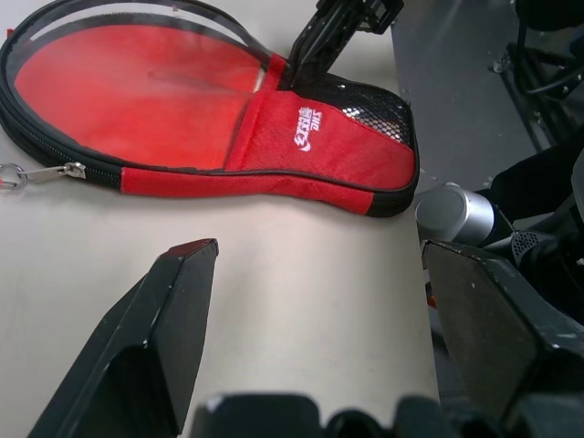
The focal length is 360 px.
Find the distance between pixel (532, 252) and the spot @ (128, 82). 34.0 centimetres
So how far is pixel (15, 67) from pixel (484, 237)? 36.1 centimetres
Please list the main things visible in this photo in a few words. Red and black zippered case, pale tabletop, black gripper jaws, other robotic equipment.
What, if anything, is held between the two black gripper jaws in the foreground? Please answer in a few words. Nothing; the jaws are empty.
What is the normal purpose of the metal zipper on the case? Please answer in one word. Closing
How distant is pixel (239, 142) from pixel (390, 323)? 13.0 centimetres
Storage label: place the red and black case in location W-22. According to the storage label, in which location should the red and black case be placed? The case should be placed in location W-22.
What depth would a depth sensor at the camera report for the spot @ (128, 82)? 22.2 centimetres
